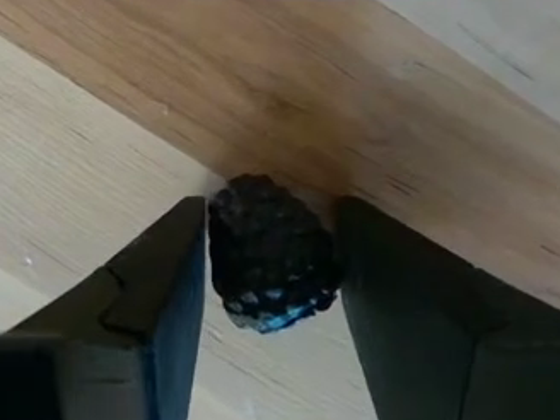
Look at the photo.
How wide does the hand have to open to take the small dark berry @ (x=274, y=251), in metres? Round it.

Maybe 0.02 m.

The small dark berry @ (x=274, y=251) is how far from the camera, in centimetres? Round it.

I'd say 9 cm.

